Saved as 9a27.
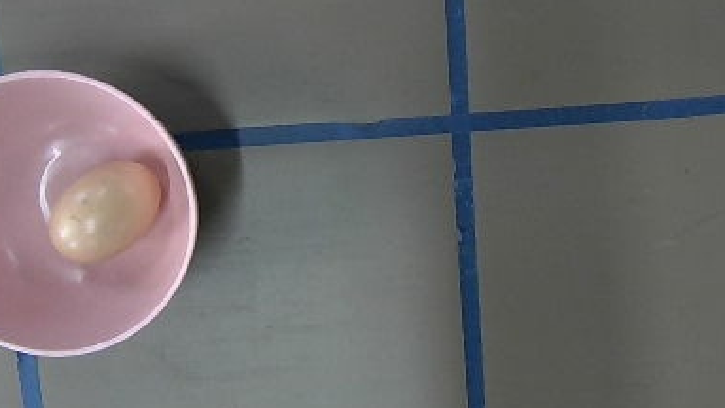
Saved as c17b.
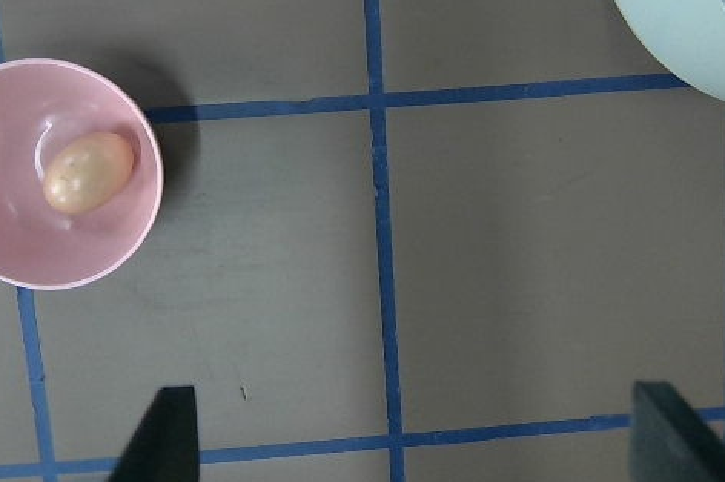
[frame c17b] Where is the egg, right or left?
left

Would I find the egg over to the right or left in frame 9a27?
left

